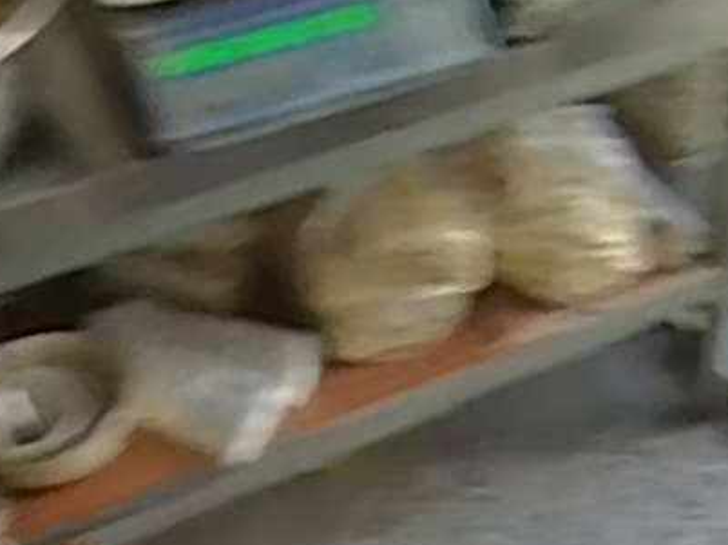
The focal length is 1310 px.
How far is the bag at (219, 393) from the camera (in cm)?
162.9
